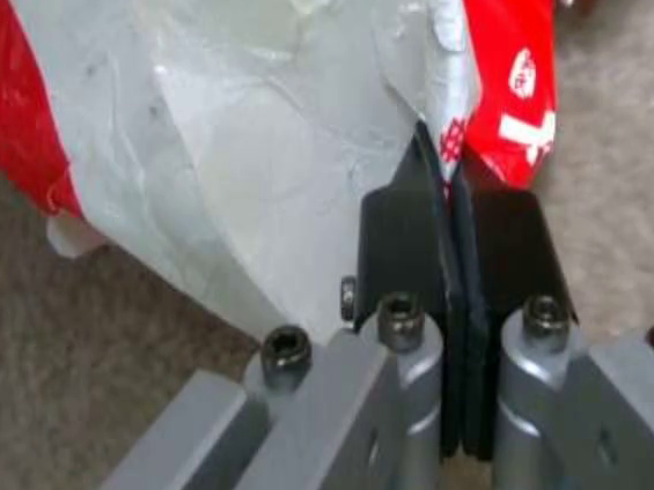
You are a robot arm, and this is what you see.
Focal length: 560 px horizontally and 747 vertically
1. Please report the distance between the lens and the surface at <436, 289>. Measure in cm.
10.1 cm
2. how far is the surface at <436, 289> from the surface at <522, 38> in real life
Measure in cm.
8.6 cm
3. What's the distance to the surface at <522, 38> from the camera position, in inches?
6.2 in
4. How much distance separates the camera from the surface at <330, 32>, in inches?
6.3 in
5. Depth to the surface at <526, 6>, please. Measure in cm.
16.1 cm
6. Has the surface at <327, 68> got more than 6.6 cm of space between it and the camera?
yes
